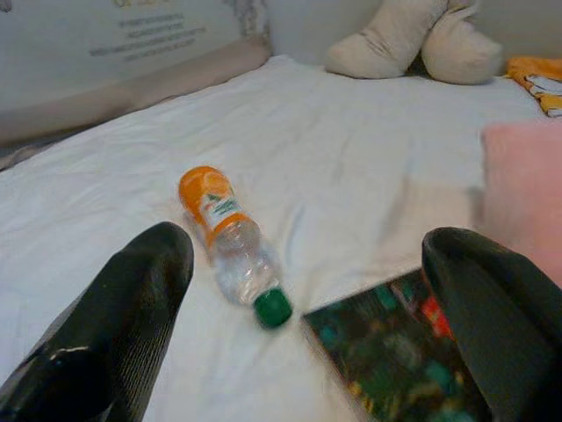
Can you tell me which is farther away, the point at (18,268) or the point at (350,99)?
the point at (350,99)

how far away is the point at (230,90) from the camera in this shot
866mm

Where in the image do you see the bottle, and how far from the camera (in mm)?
(232,245), 341mm

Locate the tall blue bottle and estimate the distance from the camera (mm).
no tall blue bottle in view

